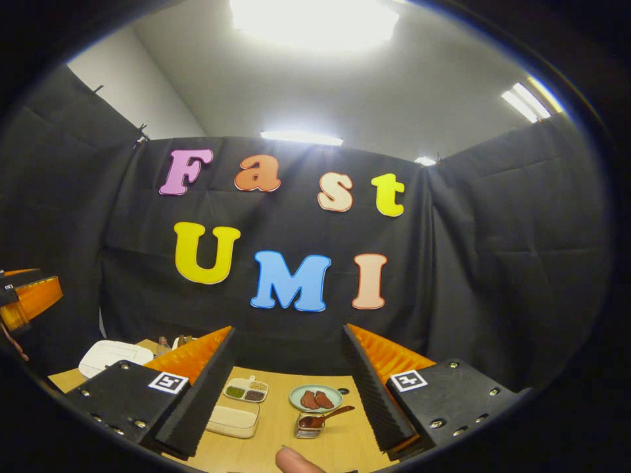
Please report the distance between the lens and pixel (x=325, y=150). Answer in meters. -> 1.140m
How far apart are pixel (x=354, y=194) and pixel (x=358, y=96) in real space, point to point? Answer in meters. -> 1.868m
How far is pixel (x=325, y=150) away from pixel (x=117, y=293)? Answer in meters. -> 1.482m
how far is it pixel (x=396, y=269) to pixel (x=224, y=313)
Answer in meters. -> 0.884m
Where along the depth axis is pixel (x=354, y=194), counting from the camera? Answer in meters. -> 1.110m
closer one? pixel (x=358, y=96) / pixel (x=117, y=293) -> pixel (x=117, y=293)
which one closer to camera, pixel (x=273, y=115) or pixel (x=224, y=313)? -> pixel (x=224, y=313)
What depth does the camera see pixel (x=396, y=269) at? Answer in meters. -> 1.025m
